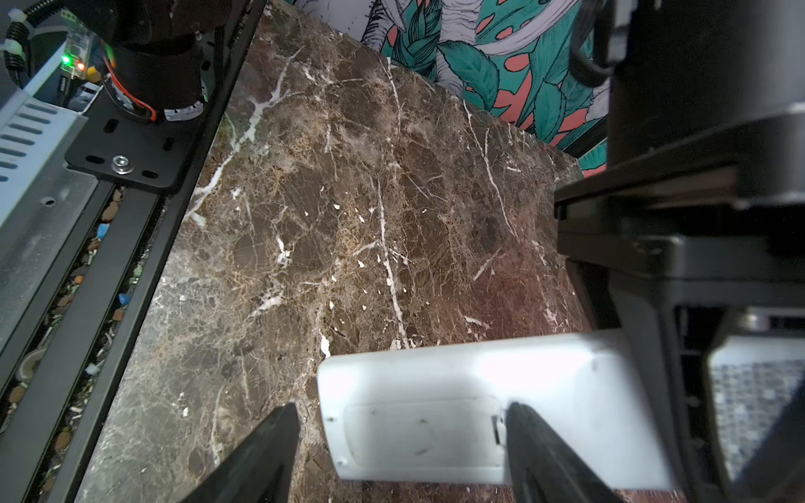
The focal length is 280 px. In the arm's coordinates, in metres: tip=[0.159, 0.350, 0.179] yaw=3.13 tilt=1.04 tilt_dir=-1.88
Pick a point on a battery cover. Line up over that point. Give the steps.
Battery cover: at (418, 431)
Where the gripper would land: (377, 422)
Error right in the picture ~ 0.013 m
Error up in the picture ~ -0.003 m
Picture right, in the arm's axes = (cos(yaw), sin(yaw)) = (cos(3.13), sin(3.13)) = (-1.000, 0.012)
Picture up, in the arm's axes = (-sin(yaw), cos(yaw)) = (-0.012, -1.000)
Move = error right * picture right + error up * picture up = 0.013 * (-1.000, 0.012) + (-0.003) * (-0.012, -1.000) = (-0.013, 0.003) m
New position = tip + move = (0.159, 0.350) + (-0.013, 0.003) = (0.146, 0.353) m
Distance to move = sqrt((-0.013)**2 + 0.003**2) = 0.013 m
Lined up before the move (within 0.02 m)? 0.013 < 0.02, so yes
